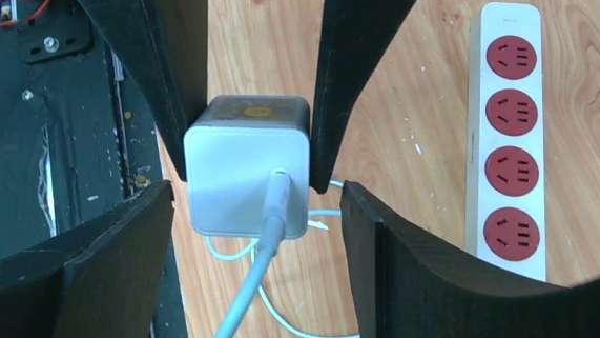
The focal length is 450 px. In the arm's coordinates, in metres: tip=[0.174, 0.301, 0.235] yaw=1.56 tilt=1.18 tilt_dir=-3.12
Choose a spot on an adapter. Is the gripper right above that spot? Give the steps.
Adapter: at (248, 136)
Going straight down, the gripper lands at: (255, 192)
Offset right in the picture ≈ 0.003 m
Offset up in the picture ≈ 0.006 m
Picture right, in the arm's axes = (cos(yaw), sin(yaw)) = (cos(1.56), sin(1.56)) = (0.011, 1.000)
Picture up, in the arm's axes = (-sin(yaw), cos(yaw)) = (-1.000, 0.011)
Move = offset right × picture right + offset up × picture up = 0.003 × (0.011, 1.000) + 0.006 × (-1.000, 0.011) = (-0.006, 0.003) m
Target = tip + move = (0.174, 0.301) + (-0.006, 0.003) = (0.168, 0.304) m
Distance to move = √((-0.006)² + 0.003²) = 0.007 m
Lined up (within 0.02 m)? 0.007 < 0.02, so yes
